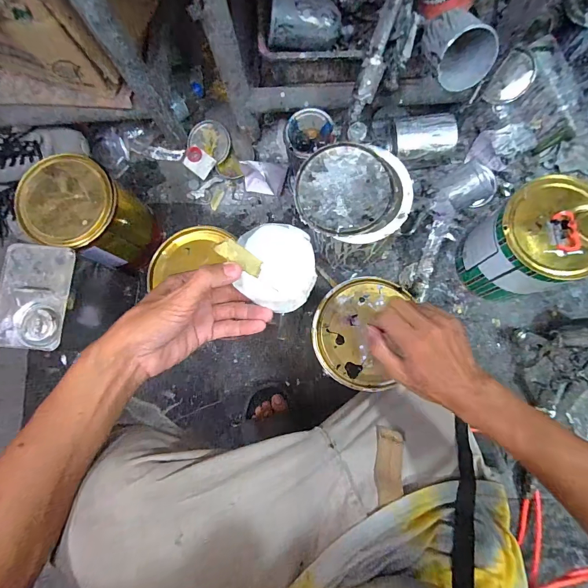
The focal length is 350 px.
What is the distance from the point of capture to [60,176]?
571 millimetres

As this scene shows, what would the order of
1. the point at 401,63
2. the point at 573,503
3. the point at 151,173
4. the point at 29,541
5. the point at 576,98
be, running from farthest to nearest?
1. the point at 151,173
2. the point at 576,98
3. the point at 401,63
4. the point at 573,503
5. the point at 29,541

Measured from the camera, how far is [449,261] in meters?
0.731

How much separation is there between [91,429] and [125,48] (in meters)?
0.559

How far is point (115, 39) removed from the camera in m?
0.520

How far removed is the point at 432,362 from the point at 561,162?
64.3 centimetres

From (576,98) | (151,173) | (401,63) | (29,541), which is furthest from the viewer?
(151,173)

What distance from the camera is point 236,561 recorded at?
1.087 feet

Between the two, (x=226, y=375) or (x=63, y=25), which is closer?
(x=63, y=25)

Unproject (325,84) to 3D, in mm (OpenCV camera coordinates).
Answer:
(58, -387, 650)

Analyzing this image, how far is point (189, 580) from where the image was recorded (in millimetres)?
303

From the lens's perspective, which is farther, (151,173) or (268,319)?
(151,173)

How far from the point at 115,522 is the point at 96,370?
4.69 inches

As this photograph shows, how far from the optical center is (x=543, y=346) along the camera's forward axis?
633 mm

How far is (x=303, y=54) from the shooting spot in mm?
570

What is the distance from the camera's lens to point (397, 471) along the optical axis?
0.454 metres

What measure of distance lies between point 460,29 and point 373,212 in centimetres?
25.3

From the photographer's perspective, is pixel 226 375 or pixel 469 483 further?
pixel 226 375

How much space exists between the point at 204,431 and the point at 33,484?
0.472 m

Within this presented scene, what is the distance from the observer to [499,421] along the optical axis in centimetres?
35.2

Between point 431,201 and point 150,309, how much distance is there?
1.860ft

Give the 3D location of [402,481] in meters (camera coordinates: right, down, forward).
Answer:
(0.140, 0.242, 0.455)

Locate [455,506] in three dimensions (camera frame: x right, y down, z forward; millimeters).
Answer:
(209, 274, 454)
